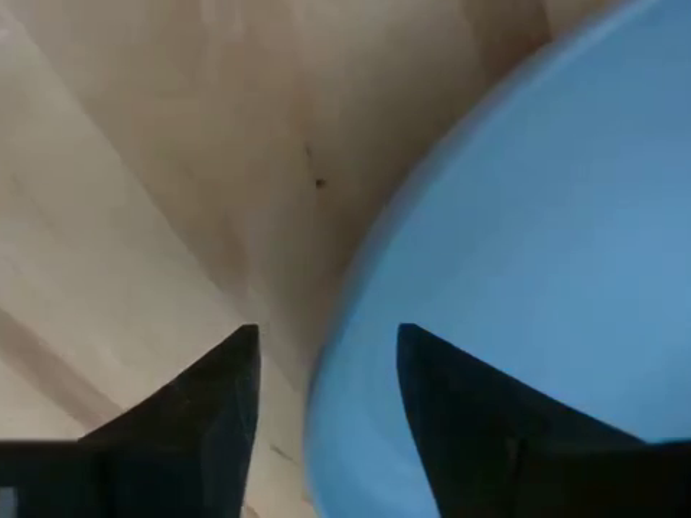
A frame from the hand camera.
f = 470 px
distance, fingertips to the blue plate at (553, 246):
6 centimeters
